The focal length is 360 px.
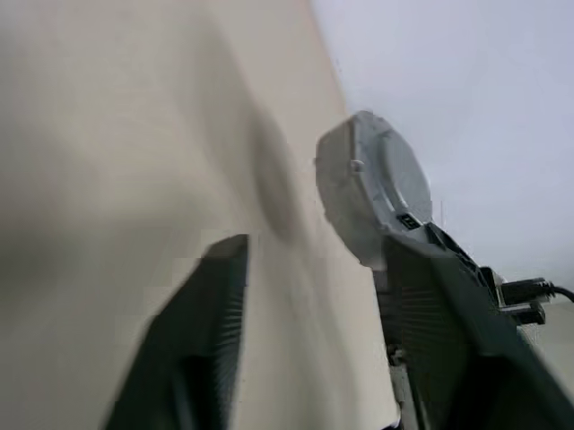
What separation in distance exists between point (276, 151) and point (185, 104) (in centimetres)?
10.1

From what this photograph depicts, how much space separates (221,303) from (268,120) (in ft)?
0.649

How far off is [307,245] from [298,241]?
0.019 metres

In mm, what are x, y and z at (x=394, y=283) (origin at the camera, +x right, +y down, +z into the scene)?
(29, 18, 96)

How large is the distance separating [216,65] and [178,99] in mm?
51

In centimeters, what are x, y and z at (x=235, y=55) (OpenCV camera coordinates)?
(-3.2, -10.1, 21.9)

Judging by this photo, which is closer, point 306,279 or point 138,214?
point 138,214

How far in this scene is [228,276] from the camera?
75 millimetres

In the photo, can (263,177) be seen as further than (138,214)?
Yes

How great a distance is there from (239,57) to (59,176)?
161 mm

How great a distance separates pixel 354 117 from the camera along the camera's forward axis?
6.21 inches

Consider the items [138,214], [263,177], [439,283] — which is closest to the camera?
[439,283]

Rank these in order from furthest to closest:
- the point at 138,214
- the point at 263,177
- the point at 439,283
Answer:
the point at 263,177, the point at 138,214, the point at 439,283

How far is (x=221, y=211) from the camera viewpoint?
0.162m

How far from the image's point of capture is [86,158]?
0.101 m

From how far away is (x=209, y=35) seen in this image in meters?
0.191

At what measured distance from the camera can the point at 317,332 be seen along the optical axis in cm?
24.5

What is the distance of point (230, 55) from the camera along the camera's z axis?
0.212 m

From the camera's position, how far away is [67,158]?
0.096 m

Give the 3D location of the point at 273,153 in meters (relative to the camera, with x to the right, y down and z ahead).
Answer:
(-0.010, -0.043, 0.242)

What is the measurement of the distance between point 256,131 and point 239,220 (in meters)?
0.078

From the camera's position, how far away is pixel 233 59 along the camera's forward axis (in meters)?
0.215
